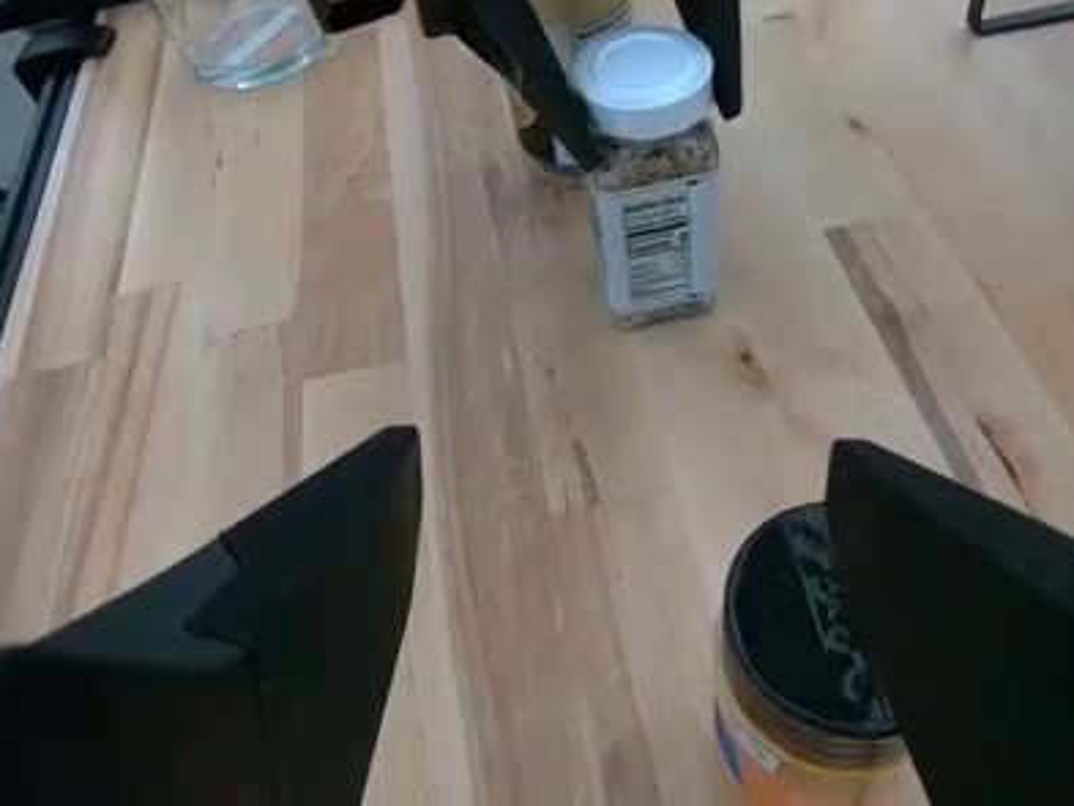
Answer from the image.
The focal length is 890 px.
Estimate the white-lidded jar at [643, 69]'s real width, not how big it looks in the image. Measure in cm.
4.3 centimetres.
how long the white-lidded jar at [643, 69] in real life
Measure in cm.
11.0 centimetres.
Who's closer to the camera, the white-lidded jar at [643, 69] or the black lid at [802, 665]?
The black lid.
